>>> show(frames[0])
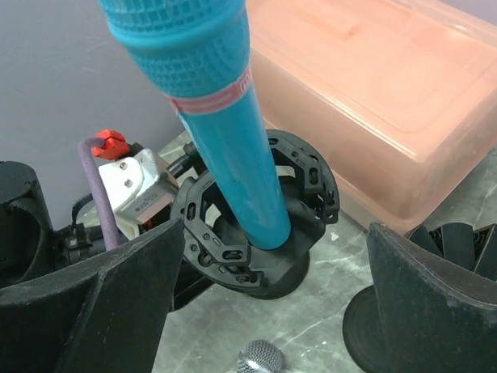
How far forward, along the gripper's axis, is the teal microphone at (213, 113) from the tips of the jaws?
31 millimetres.
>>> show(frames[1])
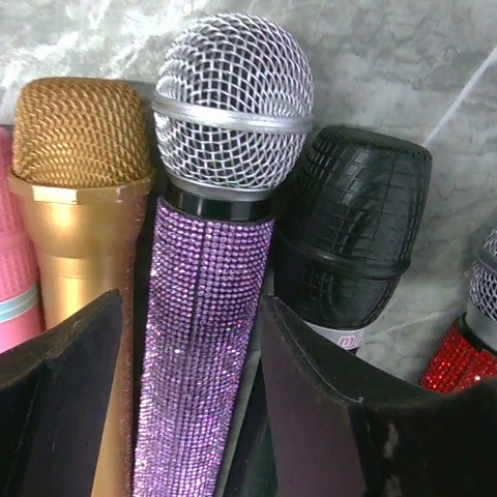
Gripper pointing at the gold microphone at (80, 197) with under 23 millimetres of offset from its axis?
Nope.
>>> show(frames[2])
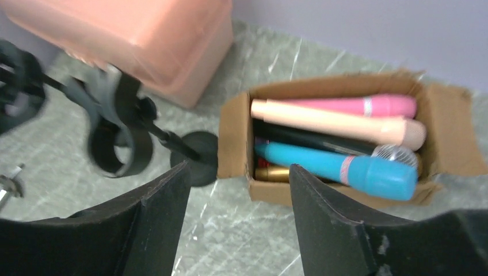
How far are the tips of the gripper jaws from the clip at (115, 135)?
142 millimetres.
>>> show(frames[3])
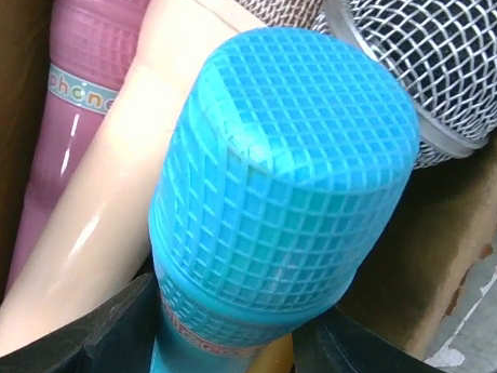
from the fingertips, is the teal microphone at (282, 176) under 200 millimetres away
Yep.
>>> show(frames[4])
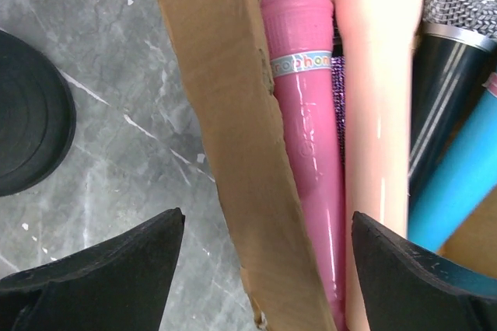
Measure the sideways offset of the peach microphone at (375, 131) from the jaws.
Right by 53 millimetres.
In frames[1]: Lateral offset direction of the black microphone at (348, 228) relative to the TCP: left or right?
Right.
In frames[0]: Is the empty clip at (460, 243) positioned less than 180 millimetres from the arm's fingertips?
Yep.
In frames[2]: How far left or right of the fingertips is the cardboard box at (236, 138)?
Left by 12 millimetres.
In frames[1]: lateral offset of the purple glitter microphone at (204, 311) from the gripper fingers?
Right by 5 millimetres.
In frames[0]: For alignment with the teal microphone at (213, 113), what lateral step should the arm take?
Left by 24 millimetres.
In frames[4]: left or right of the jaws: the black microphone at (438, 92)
Right.
